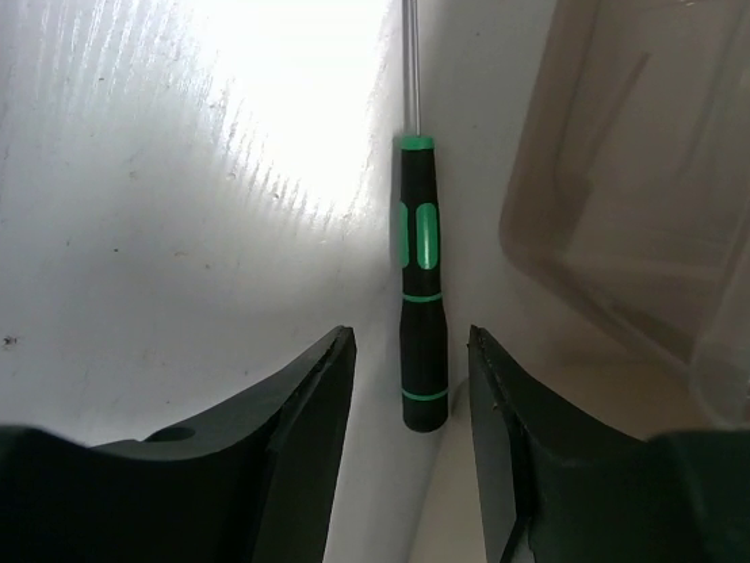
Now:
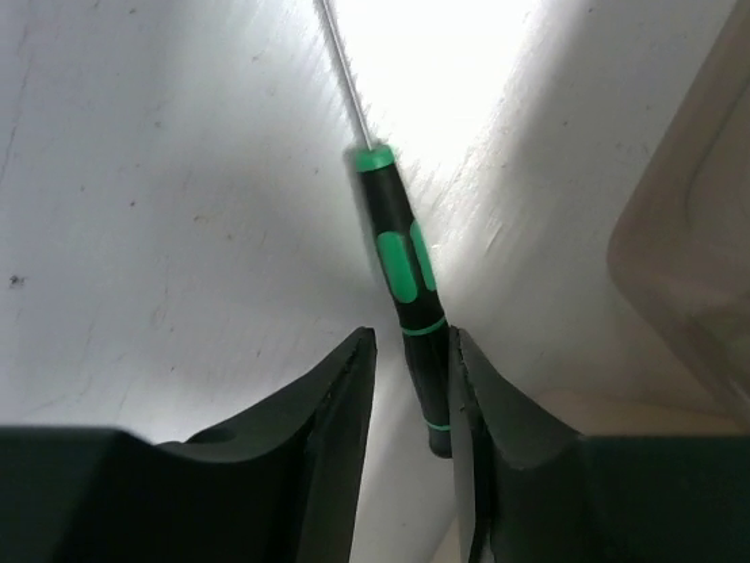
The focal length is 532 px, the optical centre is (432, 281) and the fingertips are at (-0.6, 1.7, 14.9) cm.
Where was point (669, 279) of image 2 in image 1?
[558, 251]
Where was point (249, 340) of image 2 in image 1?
[236, 361]
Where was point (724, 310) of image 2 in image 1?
[614, 271]
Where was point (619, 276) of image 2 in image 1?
[514, 255]
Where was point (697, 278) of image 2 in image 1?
[581, 246]
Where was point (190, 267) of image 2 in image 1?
[174, 300]
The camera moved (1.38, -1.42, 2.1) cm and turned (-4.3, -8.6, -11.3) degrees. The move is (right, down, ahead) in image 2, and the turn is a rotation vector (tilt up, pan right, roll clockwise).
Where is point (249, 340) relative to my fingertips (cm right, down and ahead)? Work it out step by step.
Same point in image 1: (236, 361)
Lens distortion: small
Corrected for the turn = (236, 361) rotated by (4.3, 8.6, 11.3) degrees = (316, 288)
Shift in x = 316 - 249 = 67 px
Pixels from centre = 316 - 432 = -116 px
Depth = (focal length * move right - pixels from centre * move ahead) / shift = (532 * 1.38 - (-116) * 2.1) / 67 = (734.16 - (-243.6)) / 67 = 977.76 / 67 = 14.6 cm
Right of the camera = (x - centre x) * depth / focal length = (249 - 432) * 14.6 / 532 = -5.0 cm
Down from the camera = (y - centre y) * depth / focal length = (340 - 281) * 14.6 / 532 = 1.6 cm
Offset = (right, down, depth) - fingertips = (-5.0, 1.6, 14.6) - (-0.6, 1.7, 14.9) = (-4.4, -0.1, -0.3) cm
Would the fingertips close on that exact spot? maybe
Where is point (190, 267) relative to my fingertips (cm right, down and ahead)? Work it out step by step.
Same point in image 1: (174, 300)
Lens distortion: small
Corrected for the turn = (174, 300) rotated by (4.3, 8.6, 11.3) degrees = (270, 220)
Shift in x = 270 - 190 = 80 px
Pixels from centre = 270 - 432 = -162 px
Depth = (focal length * move right - pixels from centre * move ahead) / shift = (532 * 1.38 - (-162) * 2.1) / 80 = (734.16 - (-340.2)) / 80 = 1074.36 / 80 = 13.4 cm
Right of the camera = (x - centre x) * depth / focal length = (190 - 432) * 13.4 / 532 = -6.1 cm
Down from the camera = (y - centre y) * depth / focal length = (267 - 281) * 13.4 / 532 = -0.4 cm
Offset = (right, down, depth) - fingertips = (-6.1, -0.4, 13.4) - (-0.6, 1.7, 14.9) = (-5.5, -2.1, -1.5) cm
Would the fingertips close on that exact spot? no
